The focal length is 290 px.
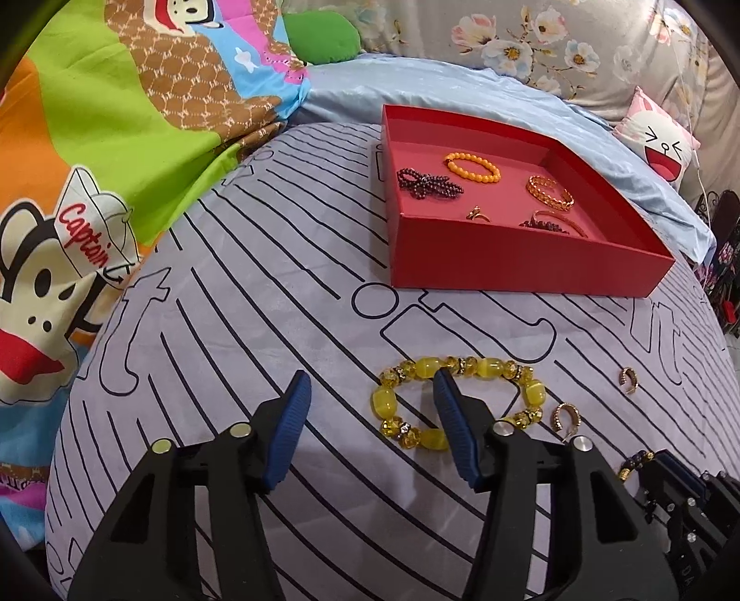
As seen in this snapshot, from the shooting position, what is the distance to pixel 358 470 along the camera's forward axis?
0.10 metres

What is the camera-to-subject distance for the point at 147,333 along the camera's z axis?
0.425 ft

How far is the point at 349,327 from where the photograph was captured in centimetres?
14.4

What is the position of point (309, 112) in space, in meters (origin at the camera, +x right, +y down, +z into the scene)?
(-0.106, -0.328, 0.409)

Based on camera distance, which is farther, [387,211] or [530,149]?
[530,149]

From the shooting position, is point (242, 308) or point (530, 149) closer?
point (242, 308)

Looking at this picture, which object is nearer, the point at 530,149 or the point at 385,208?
the point at 385,208

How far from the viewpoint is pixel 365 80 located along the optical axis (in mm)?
439

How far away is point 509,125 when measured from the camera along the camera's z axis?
0.892 ft

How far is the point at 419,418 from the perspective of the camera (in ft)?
0.38

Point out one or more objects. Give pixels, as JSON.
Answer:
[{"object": "yellow bracelet", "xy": [428, 368]}]

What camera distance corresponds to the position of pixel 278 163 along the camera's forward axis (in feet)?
0.84

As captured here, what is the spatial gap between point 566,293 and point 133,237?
374 mm

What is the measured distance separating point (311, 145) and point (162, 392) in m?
0.29

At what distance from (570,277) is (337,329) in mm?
147

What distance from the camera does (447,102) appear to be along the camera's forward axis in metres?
0.38

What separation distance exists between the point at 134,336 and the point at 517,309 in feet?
0.76

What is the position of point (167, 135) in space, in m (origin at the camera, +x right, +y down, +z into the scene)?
(-0.226, -0.184, 0.216)
